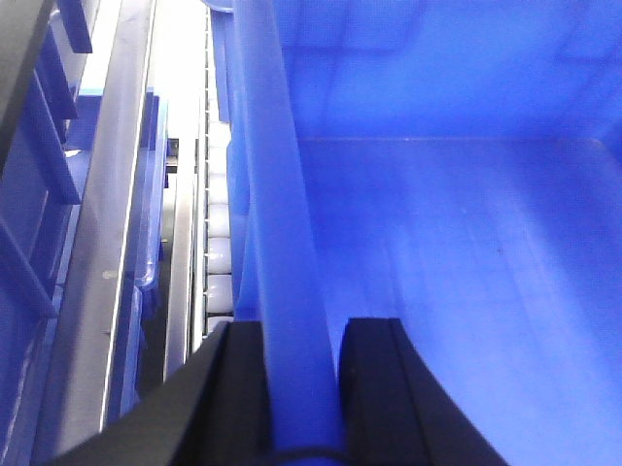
Operator: Is a steel rail in the frame?
Robot: Yep.
Operator: Between pixel x=408, y=168 and pixel x=240, y=415, which is further from where the shot was taken?
Robot: Pixel x=408, y=168.
Operator: Does pixel x=101, y=182 fall at a range of less than 200 millimeters from the camera?
Robot: Nope.
